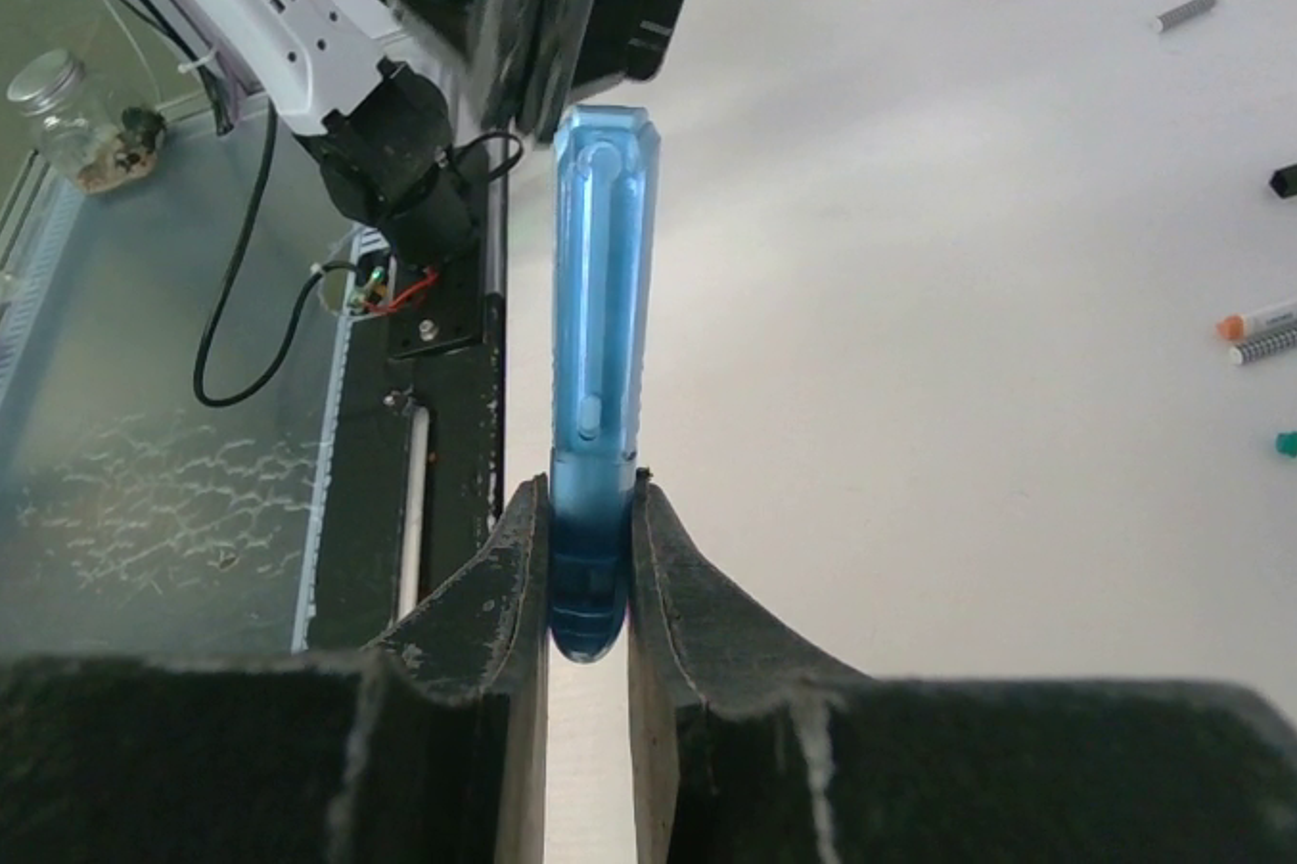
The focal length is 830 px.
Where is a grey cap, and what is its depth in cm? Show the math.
Pixel: (50, 73)
Endpoints: (18, 106), (73, 56)
Span in pixels = √((73 − 18)² + (106 − 56)²) = 74 px
Real span ≈ 6.7 cm
Depth = focal length × real span ÷ span in pixels = 830 × 6.7 ÷ 74 = 75.1 cm
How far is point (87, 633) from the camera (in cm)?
53.8
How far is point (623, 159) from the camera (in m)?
0.105
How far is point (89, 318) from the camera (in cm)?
72.3
